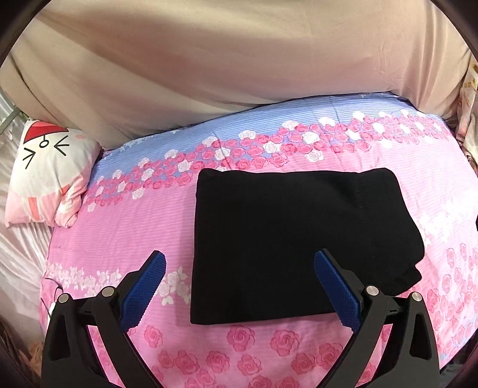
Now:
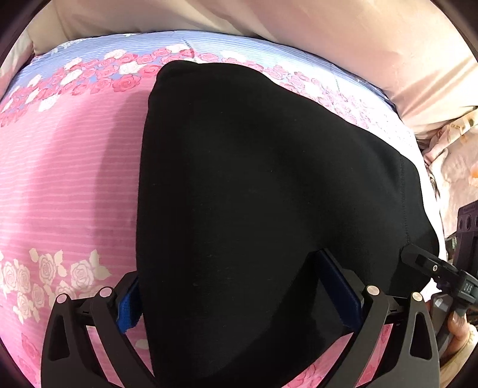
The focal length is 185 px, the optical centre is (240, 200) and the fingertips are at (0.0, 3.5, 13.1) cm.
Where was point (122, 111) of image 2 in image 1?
[187, 198]
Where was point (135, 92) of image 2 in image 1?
[191, 185]
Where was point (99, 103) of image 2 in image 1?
[172, 194]
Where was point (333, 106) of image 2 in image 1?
[329, 144]
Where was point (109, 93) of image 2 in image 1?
[176, 187]
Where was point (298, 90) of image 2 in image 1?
[296, 145]
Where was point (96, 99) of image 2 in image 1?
[170, 191]
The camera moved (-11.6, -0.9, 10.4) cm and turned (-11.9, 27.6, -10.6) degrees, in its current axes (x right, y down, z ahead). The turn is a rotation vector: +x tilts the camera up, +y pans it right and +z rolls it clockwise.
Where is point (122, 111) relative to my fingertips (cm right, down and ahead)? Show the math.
Match in image 1: (187, 198)
Lens distortion: too large to triangulate
Estimated depth ≈ 13.4 cm
Right of the camera ≈ -11.2 cm
Down from the camera ≈ -8.5 cm
Offset = (right, down, depth) - fingertips = (-11.2, -8.5, 13.4) - (0.0, 3.5, 13.1) = (-11.2, -12.0, 0.3) cm
Between the fingers? no
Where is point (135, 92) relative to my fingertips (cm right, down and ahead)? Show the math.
Match in image 1: (191, 185)
Lens distortion: too large to triangulate
Estimated depth ≈ 14.6 cm
Right of the camera ≈ -10.9 cm
Down from the camera ≈ -11.2 cm
Offset = (right, down, depth) - fingertips = (-10.9, -11.2, 14.6) - (0.0, 3.5, 13.1) = (-10.9, -14.7, 1.5) cm
Between the fingers? no
